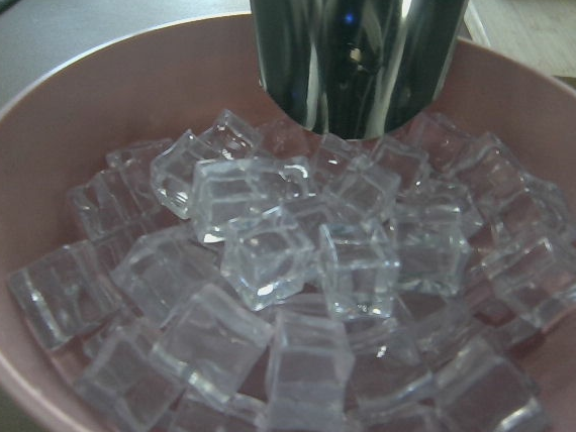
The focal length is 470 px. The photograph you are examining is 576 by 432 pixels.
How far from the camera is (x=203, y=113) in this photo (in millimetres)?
231

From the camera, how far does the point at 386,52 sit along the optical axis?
6.71 inches

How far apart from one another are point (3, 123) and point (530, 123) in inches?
8.08

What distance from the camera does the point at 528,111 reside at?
200mm

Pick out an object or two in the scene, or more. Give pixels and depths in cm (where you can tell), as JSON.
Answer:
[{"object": "cubes", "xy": [298, 265]}, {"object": "bowl", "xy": [74, 125], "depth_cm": 19.3}]

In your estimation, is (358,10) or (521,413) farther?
(358,10)

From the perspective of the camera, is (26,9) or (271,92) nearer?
(271,92)

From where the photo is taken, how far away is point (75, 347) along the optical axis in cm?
13.5

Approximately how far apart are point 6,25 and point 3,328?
1.176 feet

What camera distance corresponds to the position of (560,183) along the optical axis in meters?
0.192

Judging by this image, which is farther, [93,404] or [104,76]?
[104,76]

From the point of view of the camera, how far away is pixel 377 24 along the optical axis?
6.29 inches

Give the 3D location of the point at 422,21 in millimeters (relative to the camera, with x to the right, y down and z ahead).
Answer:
(47, -67, 163)

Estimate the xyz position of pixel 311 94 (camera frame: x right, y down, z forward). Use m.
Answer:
(0.010, -0.050, 0.193)

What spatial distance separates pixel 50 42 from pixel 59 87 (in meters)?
0.224

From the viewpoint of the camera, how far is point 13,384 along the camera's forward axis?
0.101m

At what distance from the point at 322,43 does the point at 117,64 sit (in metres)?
0.093

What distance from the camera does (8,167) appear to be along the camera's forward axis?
16.0 centimetres
